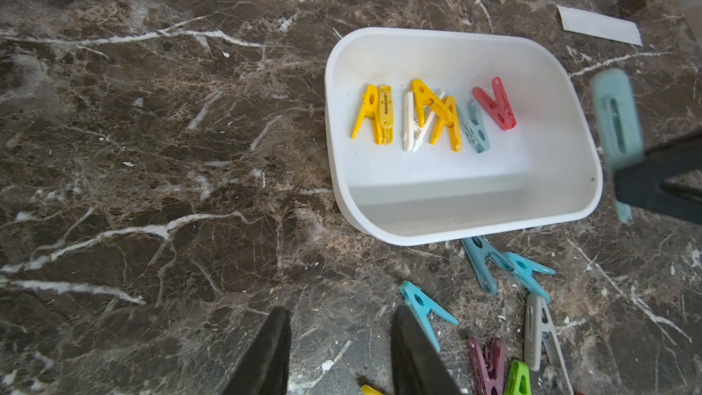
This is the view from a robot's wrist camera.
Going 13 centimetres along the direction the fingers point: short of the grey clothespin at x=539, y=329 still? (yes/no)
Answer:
no
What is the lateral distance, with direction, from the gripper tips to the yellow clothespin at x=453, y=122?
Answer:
Just about 11.7 centimetres right.
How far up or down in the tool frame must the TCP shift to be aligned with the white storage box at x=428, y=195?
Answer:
It's 5.8 centimetres down.
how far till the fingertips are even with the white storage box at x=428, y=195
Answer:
16.6 centimetres along the approach axis.
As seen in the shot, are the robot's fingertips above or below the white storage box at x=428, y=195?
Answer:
In the shot, the robot's fingertips are below the white storage box at x=428, y=195.
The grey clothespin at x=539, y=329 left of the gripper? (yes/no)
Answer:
no
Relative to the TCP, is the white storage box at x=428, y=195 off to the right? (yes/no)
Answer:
yes
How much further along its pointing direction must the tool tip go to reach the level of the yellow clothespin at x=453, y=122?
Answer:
21.3 centimetres in the pointing direction.
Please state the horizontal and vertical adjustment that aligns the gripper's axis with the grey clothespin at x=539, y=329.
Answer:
It's 17.8 centimetres right and 14.6 centimetres down in the gripper's frame.
